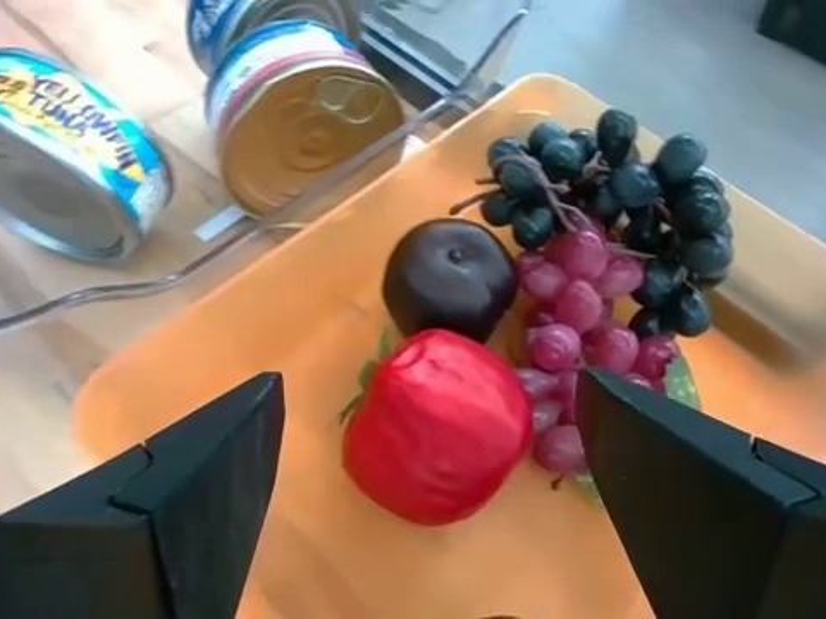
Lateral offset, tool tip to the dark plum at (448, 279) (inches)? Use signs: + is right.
0.5
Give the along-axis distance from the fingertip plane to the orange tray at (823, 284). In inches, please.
5.2
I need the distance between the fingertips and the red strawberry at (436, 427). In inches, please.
2.8
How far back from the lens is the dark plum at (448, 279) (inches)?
8.5
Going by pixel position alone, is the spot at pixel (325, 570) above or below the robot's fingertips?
below
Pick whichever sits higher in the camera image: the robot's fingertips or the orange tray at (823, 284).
the orange tray at (823, 284)
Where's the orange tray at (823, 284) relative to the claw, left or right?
right
